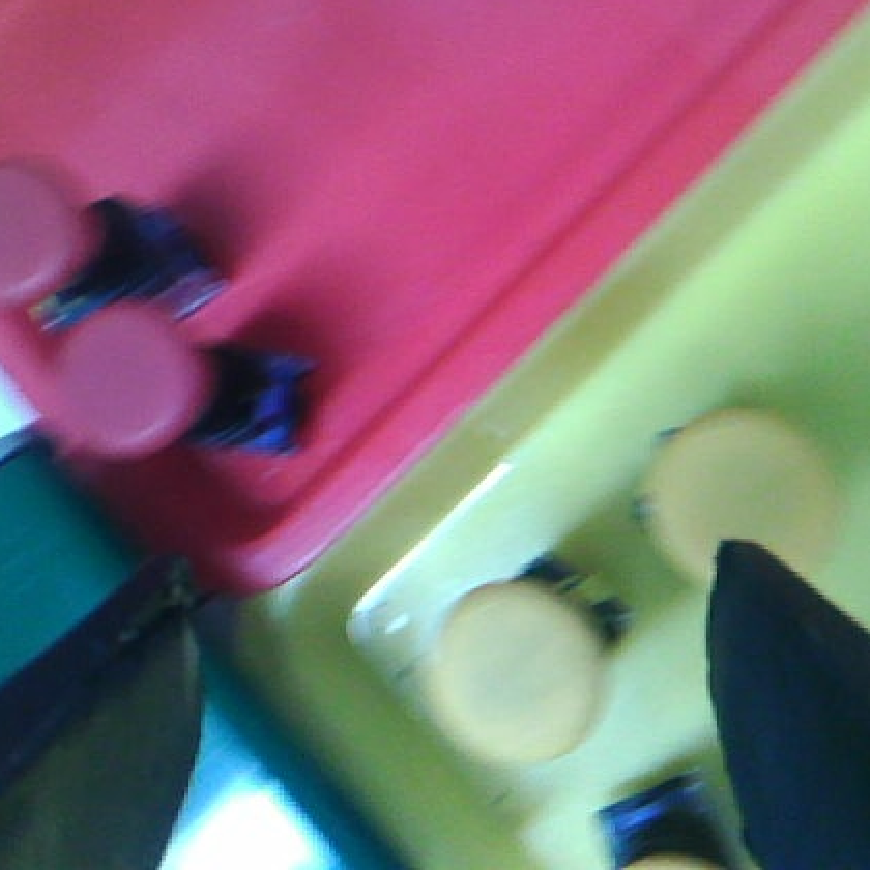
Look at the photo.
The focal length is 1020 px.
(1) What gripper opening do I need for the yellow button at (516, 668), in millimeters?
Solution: ~36 millimeters.
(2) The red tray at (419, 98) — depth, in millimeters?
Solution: ~319 millimeters.
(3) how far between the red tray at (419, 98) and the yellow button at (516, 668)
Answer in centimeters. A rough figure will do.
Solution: ~18 centimeters.
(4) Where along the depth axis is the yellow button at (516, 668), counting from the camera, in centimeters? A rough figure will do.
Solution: ~22 centimeters.
